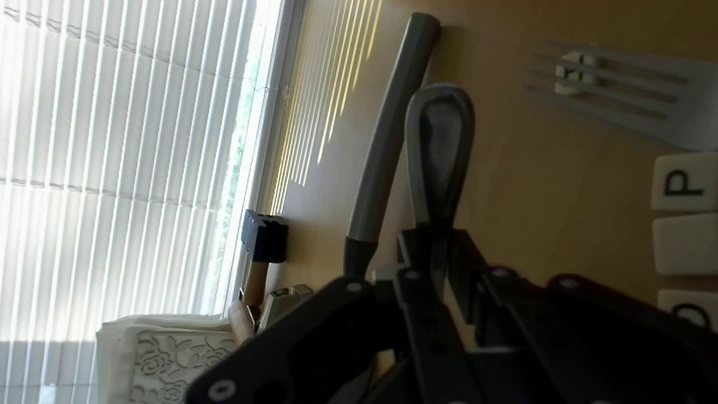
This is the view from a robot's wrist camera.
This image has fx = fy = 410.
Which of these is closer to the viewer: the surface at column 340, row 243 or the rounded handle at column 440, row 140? the rounded handle at column 440, row 140
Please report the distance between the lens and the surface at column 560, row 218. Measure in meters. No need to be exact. ~0.18 m
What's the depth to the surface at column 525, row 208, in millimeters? ~196 mm
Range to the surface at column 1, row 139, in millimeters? ~527 mm
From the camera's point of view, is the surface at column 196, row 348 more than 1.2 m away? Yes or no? no
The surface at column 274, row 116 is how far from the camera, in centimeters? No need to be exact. ~64 cm
